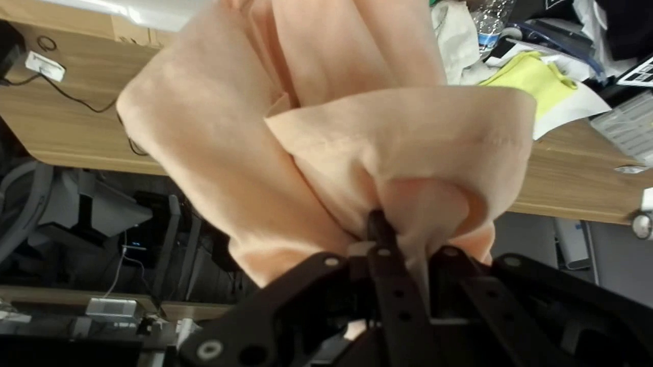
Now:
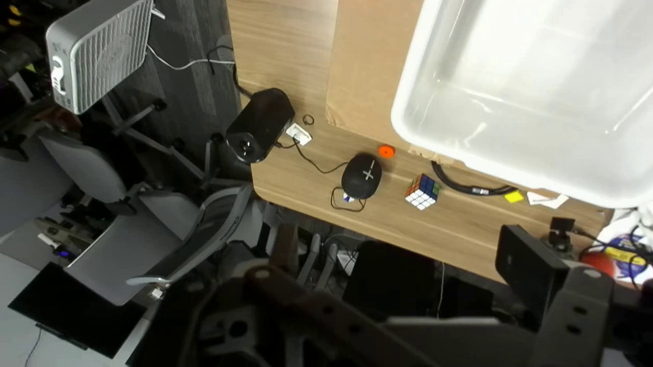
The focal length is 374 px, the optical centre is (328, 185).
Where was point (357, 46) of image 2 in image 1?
out of view
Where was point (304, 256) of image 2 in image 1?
[165, 222]
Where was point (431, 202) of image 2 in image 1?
hidden
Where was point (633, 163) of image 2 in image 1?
out of view
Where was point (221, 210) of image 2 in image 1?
[23, 193]
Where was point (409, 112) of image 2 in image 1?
out of view
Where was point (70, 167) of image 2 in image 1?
out of view
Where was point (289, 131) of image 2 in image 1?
[29, 64]
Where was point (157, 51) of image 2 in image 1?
out of view
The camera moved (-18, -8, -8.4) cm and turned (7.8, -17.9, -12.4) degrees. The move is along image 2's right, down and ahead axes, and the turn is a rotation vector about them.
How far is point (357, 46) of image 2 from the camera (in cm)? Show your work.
Same point in image 1: out of view, so can't triangulate
Estimated depth ≈ 46.7 cm
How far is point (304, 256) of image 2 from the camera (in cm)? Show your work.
Same point in image 1: (165, 222)
Lens distortion: small
With the camera's turn undone = (165, 222) rotated by (-7.8, 17.9, 12.4) degrees = (280, 247)
Shift in x = 280 - 304 = -24 px
Pixels from centre = 280 - 328 = -48 px
Depth = (focal length × move right - pixels from centre × move ahead) / shift = (374 × (-18) - (-48) × (-8.4)) / (-24) = (-6732 - 403.2) / (-24) = -7135.2 / (-24) = 297.3 cm
